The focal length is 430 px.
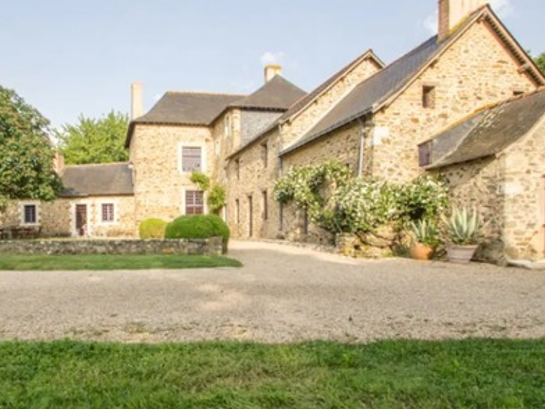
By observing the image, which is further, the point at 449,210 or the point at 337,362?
the point at 449,210

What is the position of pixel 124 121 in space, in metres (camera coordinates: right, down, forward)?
(-15.28, -8.55, 41.98)

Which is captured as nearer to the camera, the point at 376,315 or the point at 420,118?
the point at 376,315

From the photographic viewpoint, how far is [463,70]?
1481cm

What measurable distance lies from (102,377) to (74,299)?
318cm

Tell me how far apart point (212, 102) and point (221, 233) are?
1690cm

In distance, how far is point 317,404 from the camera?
2626mm

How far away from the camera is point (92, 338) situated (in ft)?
12.5

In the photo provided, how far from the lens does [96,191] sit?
26.1 m

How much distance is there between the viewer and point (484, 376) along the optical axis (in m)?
3.21

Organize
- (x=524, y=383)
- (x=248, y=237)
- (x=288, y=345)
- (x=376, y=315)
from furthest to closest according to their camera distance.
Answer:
(x=248, y=237) > (x=376, y=315) > (x=288, y=345) > (x=524, y=383)

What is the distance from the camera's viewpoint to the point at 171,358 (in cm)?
321

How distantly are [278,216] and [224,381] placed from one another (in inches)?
623

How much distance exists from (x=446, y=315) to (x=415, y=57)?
43.3 feet

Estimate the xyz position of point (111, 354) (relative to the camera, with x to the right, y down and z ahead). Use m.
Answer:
(-1.29, 1.21, 3.24)

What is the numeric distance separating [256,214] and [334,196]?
8.10m

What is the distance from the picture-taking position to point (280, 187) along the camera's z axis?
17068mm

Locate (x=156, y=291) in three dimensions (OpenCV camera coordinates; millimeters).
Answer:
(-1773, 1323, 6248)

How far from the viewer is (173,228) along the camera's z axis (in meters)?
13.1

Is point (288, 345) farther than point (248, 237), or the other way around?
point (248, 237)

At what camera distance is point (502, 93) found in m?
15.2

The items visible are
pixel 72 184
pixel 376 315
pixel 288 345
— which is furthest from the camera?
pixel 72 184

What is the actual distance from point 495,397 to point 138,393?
2184mm
